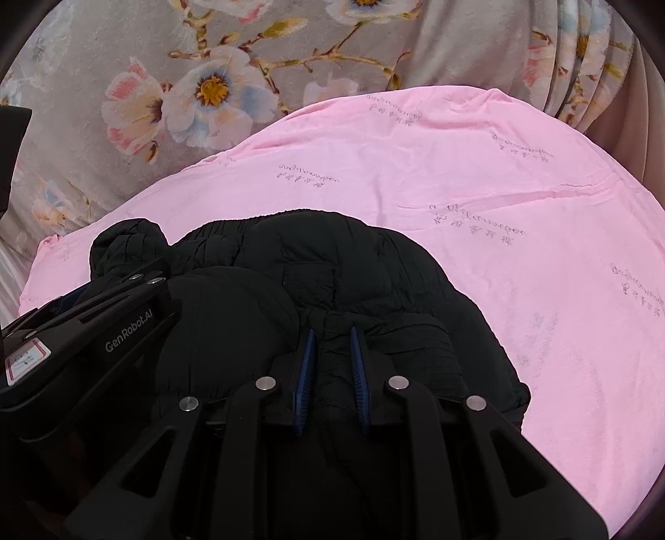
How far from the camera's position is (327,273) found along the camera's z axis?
0.129 metres

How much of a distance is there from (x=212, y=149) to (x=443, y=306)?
0.506 meters

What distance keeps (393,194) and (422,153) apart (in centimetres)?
11.3

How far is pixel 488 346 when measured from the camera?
102mm

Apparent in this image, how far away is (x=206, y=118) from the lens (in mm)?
371

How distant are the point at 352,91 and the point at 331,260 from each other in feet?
1.268

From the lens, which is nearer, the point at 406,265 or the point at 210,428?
the point at 210,428

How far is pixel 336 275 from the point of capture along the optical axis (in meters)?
0.129

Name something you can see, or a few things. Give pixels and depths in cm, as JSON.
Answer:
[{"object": "pink sheet", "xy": [540, 208], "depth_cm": 19.6}]

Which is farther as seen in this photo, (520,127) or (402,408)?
(520,127)

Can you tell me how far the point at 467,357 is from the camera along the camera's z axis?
99 millimetres

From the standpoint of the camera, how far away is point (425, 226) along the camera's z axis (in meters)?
0.216

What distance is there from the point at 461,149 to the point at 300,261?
0.975 feet

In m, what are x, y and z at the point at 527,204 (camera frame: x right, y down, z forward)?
(0.203, -0.068, 0.204)

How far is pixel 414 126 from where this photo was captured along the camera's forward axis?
1.103 ft

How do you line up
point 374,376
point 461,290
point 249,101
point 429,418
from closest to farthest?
point 429,418, point 374,376, point 461,290, point 249,101

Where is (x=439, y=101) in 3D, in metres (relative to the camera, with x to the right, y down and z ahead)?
(0.173, -0.273, 0.321)

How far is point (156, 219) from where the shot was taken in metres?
0.334
